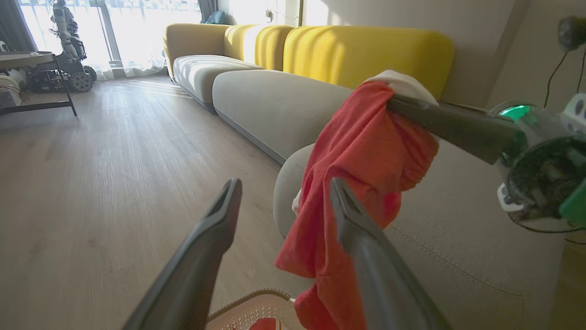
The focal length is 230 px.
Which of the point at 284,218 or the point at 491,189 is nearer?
the point at 491,189

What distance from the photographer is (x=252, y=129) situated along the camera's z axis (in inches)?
47.92

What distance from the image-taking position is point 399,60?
1.082m

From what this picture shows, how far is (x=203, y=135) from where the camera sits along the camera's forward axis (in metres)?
1.475

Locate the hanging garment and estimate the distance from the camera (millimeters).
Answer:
(361, 155), 146 millimeters

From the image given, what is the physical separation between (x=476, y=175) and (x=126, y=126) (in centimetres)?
193.3

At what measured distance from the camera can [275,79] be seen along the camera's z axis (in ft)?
4.280

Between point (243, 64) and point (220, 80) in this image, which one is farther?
point (243, 64)

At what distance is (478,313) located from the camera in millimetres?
298

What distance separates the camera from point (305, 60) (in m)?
1.573

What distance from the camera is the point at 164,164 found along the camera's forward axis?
3.795 ft

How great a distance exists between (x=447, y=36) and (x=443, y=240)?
120.1cm

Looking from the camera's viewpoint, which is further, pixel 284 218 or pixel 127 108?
pixel 127 108

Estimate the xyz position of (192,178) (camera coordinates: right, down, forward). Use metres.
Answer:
(-0.466, 0.099, 1.056)

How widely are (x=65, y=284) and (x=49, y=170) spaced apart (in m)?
0.805

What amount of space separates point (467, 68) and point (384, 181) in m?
1.371

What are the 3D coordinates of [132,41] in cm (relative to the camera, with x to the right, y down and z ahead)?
(-213.6, -157.9, 295.6)

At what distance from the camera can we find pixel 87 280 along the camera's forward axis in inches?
23.96

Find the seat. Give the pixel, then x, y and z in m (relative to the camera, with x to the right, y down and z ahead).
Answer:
(458, 238), at (0.270, 0.129, 0.351)
